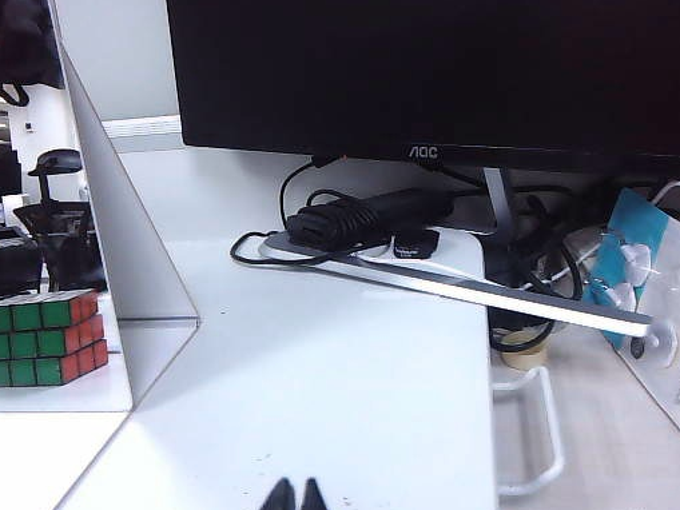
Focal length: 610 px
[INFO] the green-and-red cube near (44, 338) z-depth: 14 inches
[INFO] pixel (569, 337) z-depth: 18 inches
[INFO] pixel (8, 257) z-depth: 13 inches
